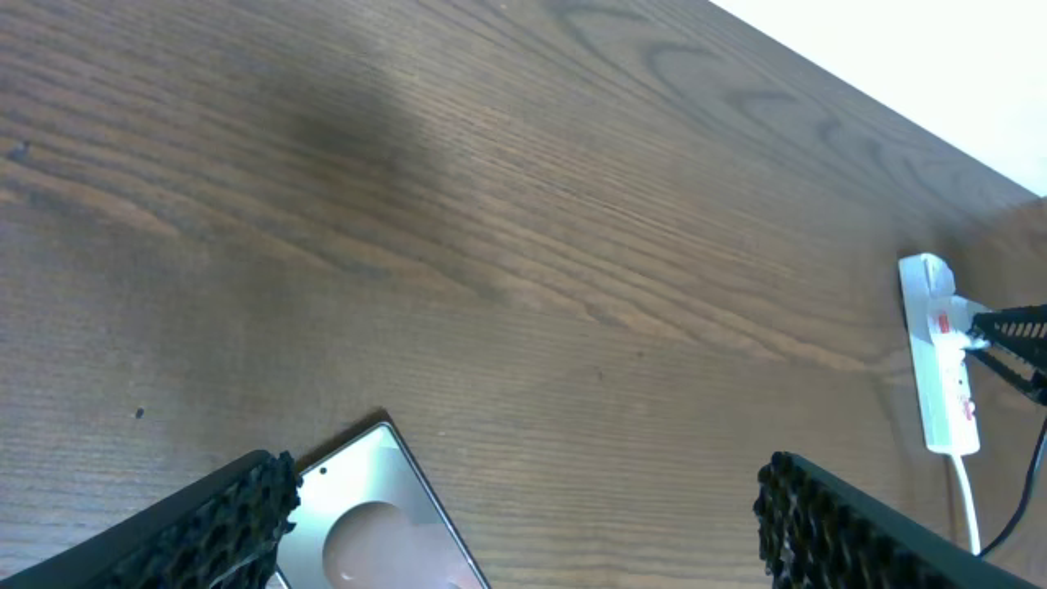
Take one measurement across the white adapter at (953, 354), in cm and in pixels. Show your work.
Physical size ≈ 19.9 cm
Opposite edges: (939, 259), (968, 454)
Size in the image = √((968 − 939)² + (454 − 259)²) = 197 px
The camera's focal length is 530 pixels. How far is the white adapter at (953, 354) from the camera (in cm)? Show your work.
Distance from the camera = focal length × physical size ÷ size in the image = 530 × 19.9 ÷ 197 = 53.5 cm
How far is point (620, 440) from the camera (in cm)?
35.7
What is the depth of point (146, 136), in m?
0.264
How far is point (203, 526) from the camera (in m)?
0.073
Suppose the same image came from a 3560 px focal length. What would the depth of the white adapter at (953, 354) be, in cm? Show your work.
Distance from the camera = focal length × physical size ÷ size in the image = 3560 × 19.9 ÷ 197 = 359.6 cm
